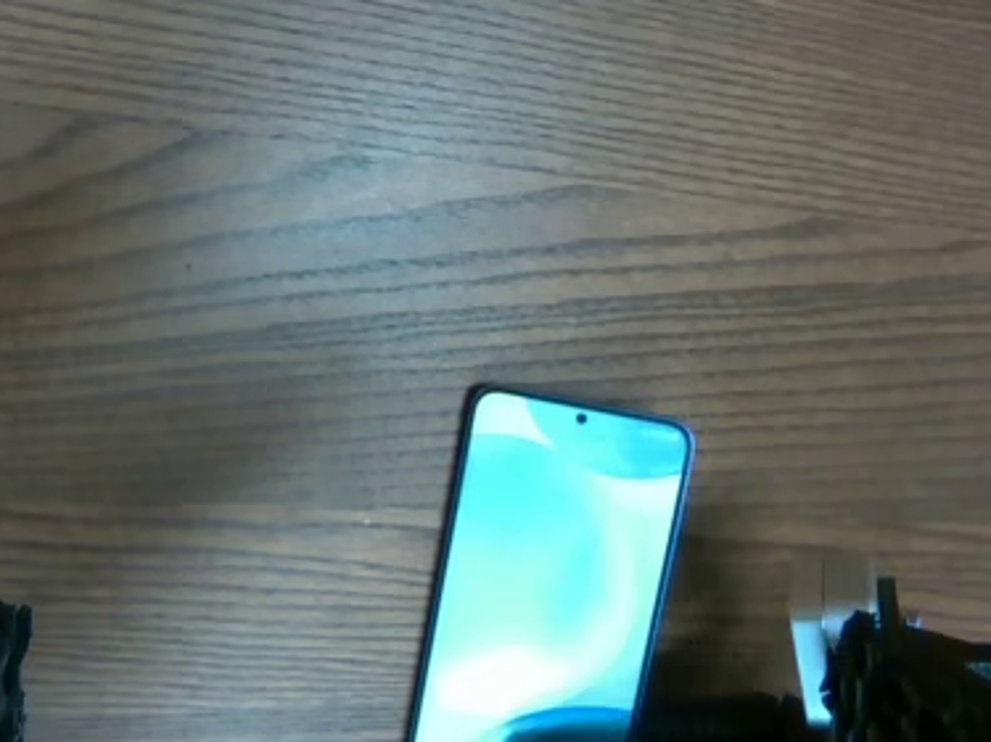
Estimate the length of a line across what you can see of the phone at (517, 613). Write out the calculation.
Physical size ≈ 8.2 cm
Endpoints: (434, 598), (652, 639)
Apparent size = √((652 − 434)² + (639 − 598)²) = 222 px
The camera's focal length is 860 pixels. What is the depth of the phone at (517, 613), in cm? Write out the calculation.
Distance = focal length × physical size ÷ apparent size = 860 × 8.2 ÷ 222 = 31.8 cm
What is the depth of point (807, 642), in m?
0.238
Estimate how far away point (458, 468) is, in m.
0.299
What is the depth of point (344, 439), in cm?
29.1
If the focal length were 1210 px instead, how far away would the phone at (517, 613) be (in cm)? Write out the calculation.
Distance = focal length × physical size ÷ apparent size = 1210 × 8.2 ÷ 222 = 44.7 cm
